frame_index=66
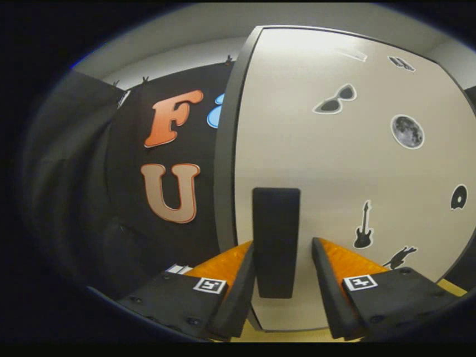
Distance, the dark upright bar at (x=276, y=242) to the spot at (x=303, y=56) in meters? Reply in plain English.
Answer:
Best guess: 0.182 meters.
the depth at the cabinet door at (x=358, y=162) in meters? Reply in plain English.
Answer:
0.116 meters from the camera.
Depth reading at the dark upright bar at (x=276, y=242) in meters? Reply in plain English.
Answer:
Its depth is about 0.107 meters.
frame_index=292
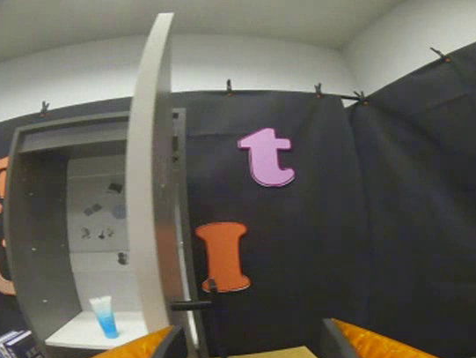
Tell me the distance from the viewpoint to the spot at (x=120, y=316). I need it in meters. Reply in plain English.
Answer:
Roughly 0.696 meters from the viewpoint.
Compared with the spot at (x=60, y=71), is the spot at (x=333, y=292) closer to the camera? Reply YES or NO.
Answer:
YES
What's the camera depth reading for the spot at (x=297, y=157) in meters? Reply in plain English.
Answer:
Its depth is about 1.033 meters.
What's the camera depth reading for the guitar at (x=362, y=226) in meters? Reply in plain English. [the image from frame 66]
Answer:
0.120 meters, roughly.
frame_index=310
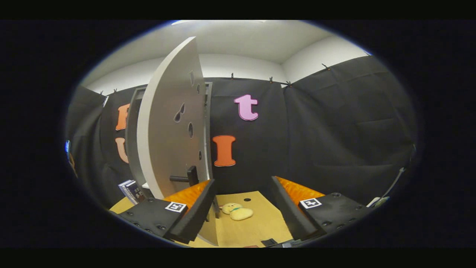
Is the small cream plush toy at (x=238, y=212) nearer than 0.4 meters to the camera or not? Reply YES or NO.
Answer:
NO
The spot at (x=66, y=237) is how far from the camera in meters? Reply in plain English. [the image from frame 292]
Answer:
Somewhere near 0.734 meters.
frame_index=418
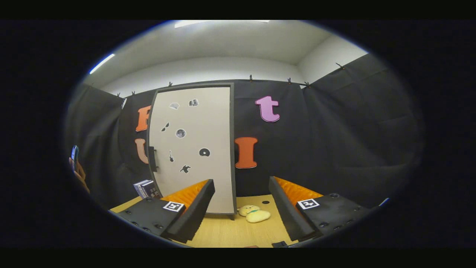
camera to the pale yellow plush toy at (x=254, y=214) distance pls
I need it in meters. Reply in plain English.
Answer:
Roughly 0.529 meters from the viewpoint.
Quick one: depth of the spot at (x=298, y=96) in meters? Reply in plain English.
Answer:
Depth: 0.951 meters.
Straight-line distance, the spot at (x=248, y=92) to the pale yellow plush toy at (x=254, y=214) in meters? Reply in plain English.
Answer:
approx 0.965 meters
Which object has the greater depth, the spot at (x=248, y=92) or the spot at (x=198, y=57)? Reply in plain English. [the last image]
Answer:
I think the spot at (x=198, y=57).
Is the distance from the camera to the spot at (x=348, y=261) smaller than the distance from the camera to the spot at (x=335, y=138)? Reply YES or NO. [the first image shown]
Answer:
YES
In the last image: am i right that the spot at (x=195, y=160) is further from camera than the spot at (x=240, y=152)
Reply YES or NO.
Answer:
NO
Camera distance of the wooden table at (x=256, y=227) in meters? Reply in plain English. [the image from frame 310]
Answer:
The camera is 0.468 meters from the wooden table at (x=256, y=227).
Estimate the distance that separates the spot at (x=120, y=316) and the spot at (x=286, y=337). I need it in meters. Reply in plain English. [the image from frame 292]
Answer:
I get 0.597 meters.
